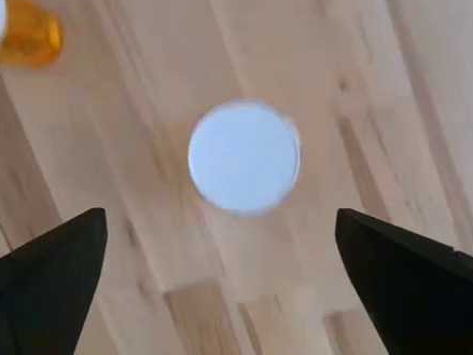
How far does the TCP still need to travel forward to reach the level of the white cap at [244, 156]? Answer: Estimated 36 mm.
